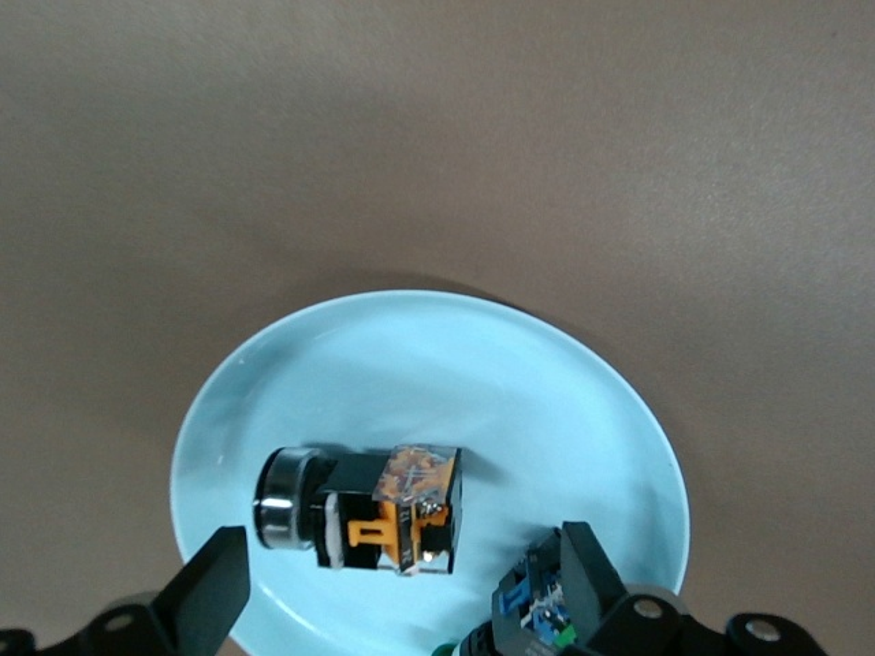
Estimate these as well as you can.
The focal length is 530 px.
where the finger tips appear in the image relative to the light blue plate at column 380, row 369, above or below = below
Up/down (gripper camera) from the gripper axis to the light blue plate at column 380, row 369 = up
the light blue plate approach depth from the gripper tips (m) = 0.026
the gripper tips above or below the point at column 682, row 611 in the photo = above
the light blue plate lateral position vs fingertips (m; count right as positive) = -0.011
